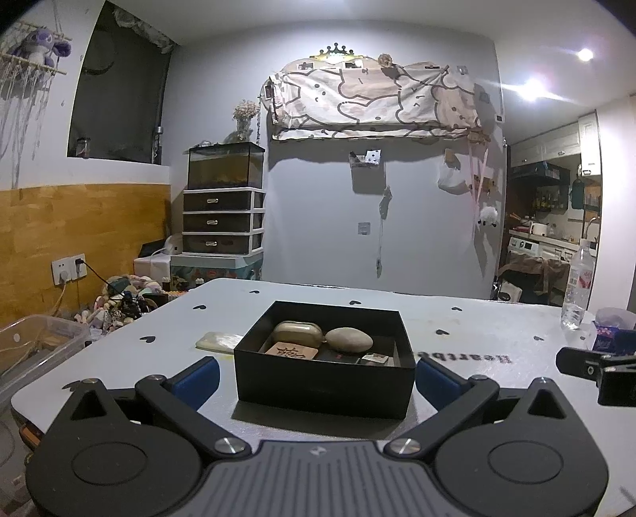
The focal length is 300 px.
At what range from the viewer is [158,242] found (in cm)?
130.4

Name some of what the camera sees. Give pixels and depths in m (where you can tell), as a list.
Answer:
- wooden tile (292, 351)
- smooth stone (350, 339): 0.400 m
- black box (324, 382): 0.299 m
- table (477, 318): 0.613 m
- tan case (297, 332): 0.434 m

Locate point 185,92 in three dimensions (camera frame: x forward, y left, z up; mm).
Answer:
(1229, 712, 1076)

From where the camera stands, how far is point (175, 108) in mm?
1257

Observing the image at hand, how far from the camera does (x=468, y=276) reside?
1.27 metres

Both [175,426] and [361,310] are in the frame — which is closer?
[175,426]

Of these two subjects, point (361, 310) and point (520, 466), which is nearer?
point (520, 466)

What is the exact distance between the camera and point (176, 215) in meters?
1.42

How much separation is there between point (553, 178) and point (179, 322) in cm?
333.8

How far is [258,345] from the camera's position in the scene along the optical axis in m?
0.39

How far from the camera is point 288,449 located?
5.8 cm

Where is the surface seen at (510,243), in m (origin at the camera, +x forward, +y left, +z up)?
(2.729, -2.126, 0.522)

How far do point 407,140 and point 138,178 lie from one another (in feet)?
4.11

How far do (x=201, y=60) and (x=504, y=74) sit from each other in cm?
163.5

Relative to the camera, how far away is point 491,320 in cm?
60.3

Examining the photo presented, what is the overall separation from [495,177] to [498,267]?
43.0 cm

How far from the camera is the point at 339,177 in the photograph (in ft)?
4.14

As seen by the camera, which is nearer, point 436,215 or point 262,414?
point 262,414
